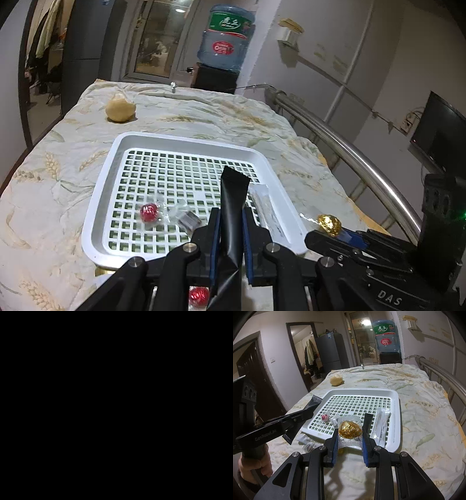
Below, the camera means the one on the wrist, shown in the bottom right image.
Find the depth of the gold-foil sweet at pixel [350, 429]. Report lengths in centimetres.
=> The gold-foil sweet at pixel [350, 429] sits about 10.2 cm away.
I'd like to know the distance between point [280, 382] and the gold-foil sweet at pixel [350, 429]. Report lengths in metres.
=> Approximately 1.640 m.
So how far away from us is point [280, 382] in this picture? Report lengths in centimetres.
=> The camera is 115.9 cm from point [280, 382].
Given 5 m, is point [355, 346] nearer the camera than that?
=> yes
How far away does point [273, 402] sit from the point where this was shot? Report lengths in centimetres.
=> Roughly 129.9 cm from the viewpoint.
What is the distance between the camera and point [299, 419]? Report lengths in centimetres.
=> That's 13.2 cm.
